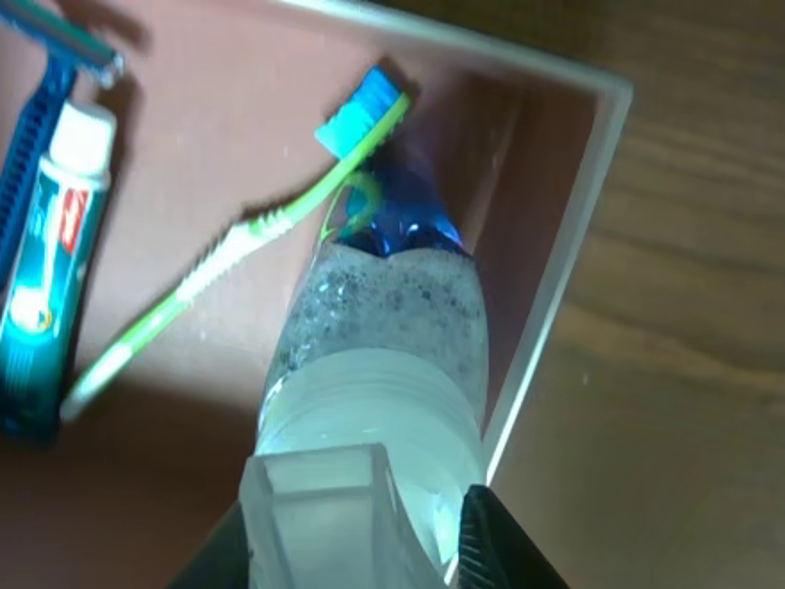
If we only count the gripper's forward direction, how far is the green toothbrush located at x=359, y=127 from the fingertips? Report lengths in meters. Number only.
0.127
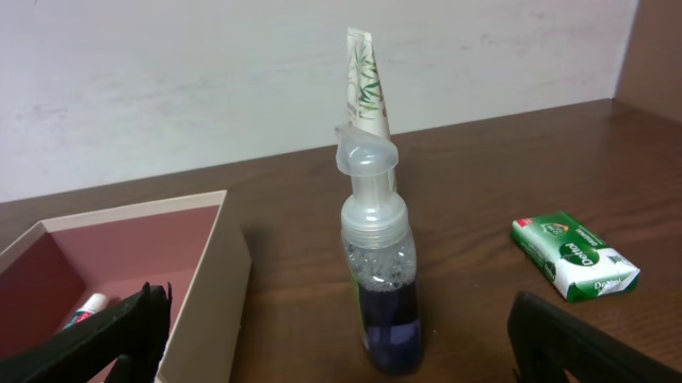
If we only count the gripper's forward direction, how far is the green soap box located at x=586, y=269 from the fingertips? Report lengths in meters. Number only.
0.152
